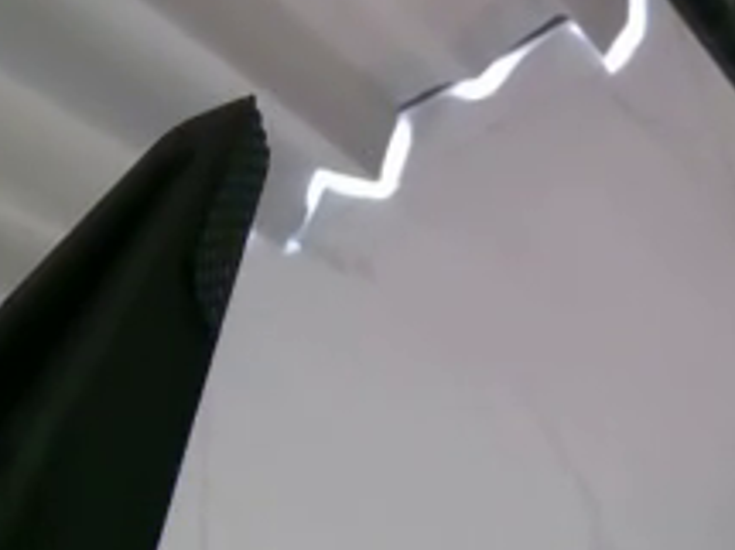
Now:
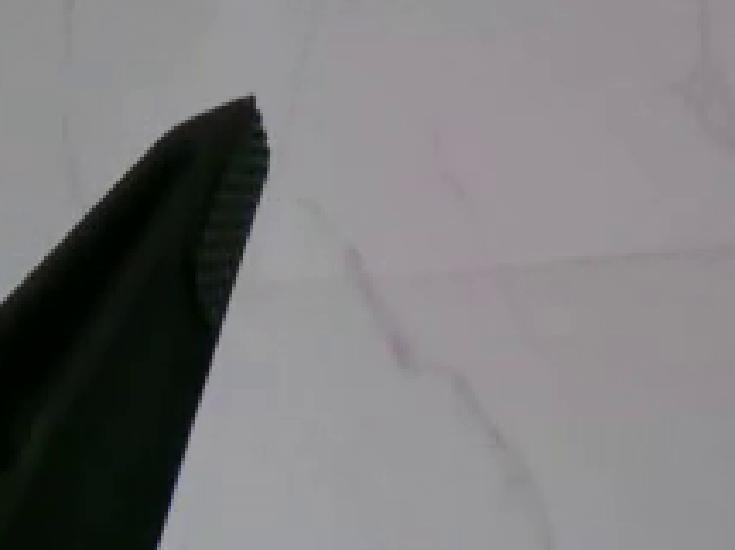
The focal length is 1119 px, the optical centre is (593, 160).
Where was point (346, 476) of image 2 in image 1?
out of view
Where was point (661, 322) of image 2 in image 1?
out of view
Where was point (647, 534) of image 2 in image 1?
out of view
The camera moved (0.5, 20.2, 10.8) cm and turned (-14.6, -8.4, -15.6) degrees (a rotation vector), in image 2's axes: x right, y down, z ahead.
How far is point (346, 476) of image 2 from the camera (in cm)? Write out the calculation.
In image 1: out of view, so can't triangulate
Estimated depth ≈ 107.2 cm
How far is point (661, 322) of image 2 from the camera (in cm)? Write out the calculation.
In image 1: out of view, so can't triangulate
Estimated depth ≈ 99.9 cm
